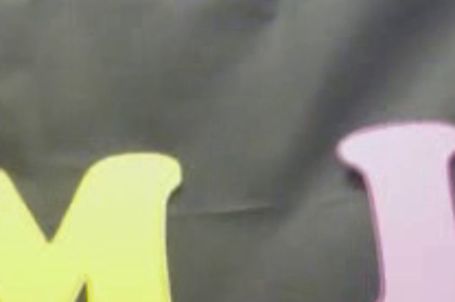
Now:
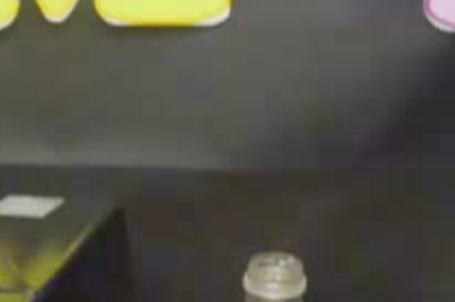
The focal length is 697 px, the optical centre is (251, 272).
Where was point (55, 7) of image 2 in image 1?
out of view
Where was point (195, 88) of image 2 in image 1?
out of view
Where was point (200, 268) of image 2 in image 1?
out of view
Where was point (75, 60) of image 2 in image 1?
out of view
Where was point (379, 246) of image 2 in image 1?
out of view
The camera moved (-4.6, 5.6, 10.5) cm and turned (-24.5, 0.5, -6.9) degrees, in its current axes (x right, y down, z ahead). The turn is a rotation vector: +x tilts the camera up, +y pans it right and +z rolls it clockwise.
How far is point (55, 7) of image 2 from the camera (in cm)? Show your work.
Match in image 1: out of view, so can't triangulate
Depth by eye ≈ 70.0 cm
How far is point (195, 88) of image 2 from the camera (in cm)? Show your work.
Match in image 1: out of view, so can't triangulate
Depth by eye ≈ 72.9 cm
